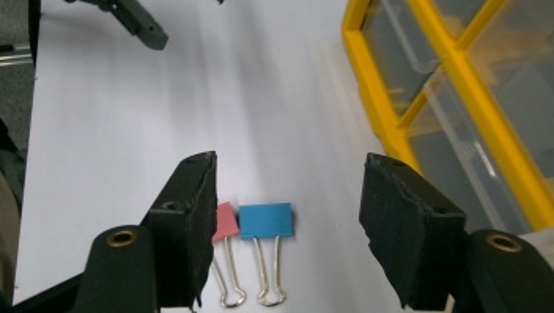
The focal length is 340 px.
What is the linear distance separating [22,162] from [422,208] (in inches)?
18.96

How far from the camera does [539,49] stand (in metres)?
0.174

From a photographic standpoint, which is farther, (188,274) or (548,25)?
(548,25)

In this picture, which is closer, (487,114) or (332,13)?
(487,114)

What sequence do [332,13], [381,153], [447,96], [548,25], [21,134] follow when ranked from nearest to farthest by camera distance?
[548,25] < [447,96] < [381,153] < [332,13] < [21,134]

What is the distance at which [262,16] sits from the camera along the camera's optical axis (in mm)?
394

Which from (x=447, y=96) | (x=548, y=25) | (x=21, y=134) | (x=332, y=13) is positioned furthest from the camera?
(x=21, y=134)

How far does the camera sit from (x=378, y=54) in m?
0.328

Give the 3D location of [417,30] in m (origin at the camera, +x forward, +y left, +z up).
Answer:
(0.251, -0.101, 0.091)

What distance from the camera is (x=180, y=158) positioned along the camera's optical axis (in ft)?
0.999

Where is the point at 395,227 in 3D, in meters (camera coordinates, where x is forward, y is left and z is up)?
(0.082, -0.028, -0.017)

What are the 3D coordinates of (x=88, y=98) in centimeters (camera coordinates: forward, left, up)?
(32.3, 18.4, 5.7)

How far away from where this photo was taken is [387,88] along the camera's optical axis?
1.056ft

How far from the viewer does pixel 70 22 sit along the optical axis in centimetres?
36.4

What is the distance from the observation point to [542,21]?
17.0 cm

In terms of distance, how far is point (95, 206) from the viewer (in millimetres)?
276

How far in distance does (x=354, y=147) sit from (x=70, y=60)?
11.89 inches

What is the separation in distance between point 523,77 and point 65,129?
1.138 ft

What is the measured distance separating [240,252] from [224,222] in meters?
0.028

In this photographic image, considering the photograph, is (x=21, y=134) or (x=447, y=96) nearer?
(x=447, y=96)

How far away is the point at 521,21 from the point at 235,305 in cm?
24.8

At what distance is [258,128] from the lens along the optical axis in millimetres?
326
